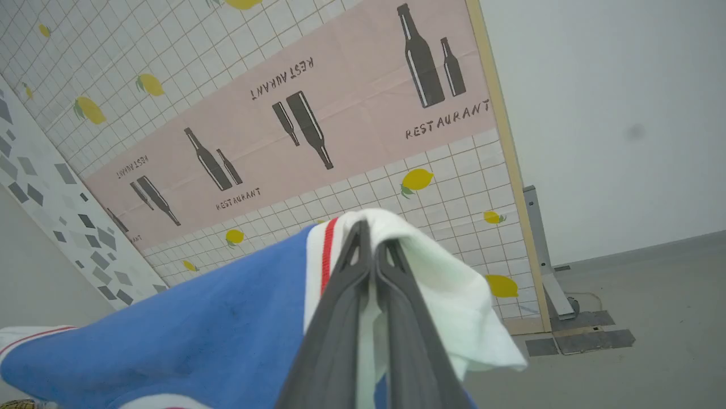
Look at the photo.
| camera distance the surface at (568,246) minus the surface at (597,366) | 7 inches. |
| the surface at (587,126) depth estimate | 26 inches. |
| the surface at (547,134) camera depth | 28 inches. |
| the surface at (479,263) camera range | 28 inches. |
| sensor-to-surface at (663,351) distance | 24 inches. |
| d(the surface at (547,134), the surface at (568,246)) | 14 inches. |
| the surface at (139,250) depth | 40 inches. |
